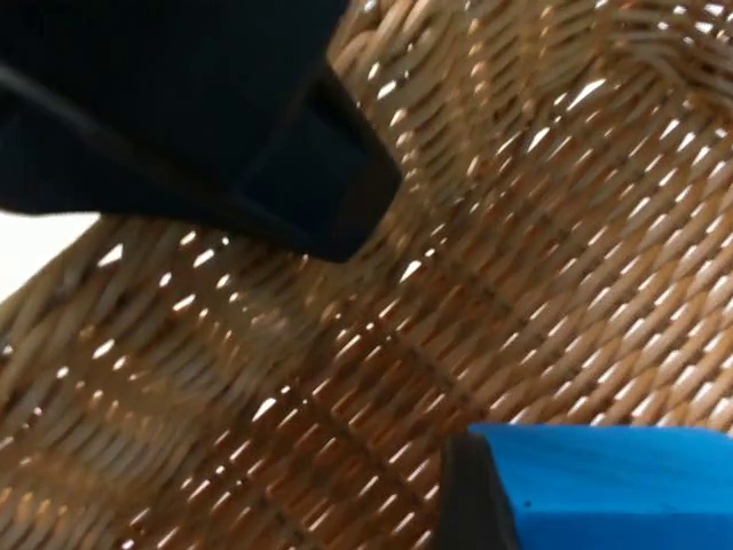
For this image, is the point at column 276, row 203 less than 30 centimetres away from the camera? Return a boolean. true
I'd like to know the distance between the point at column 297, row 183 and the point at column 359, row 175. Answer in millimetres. 14 millimetres
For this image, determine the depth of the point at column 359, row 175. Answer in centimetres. 13.2 centimetres
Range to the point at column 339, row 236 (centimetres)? 13.8 centimetres
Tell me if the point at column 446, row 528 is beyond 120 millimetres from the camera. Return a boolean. false
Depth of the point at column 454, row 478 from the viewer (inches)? 3.8 inches
